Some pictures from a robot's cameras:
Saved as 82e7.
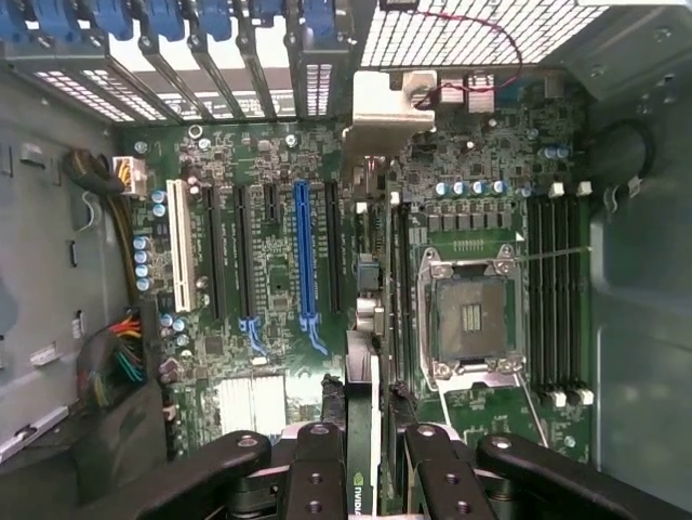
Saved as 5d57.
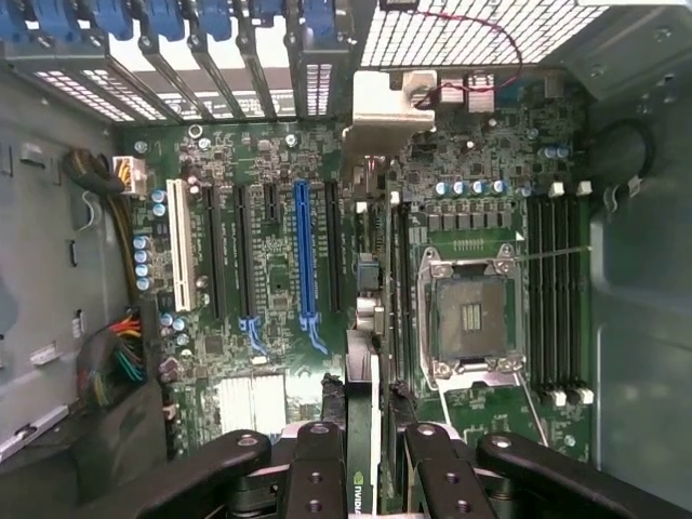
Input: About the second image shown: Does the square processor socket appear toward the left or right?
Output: right
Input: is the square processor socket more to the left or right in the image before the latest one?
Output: right
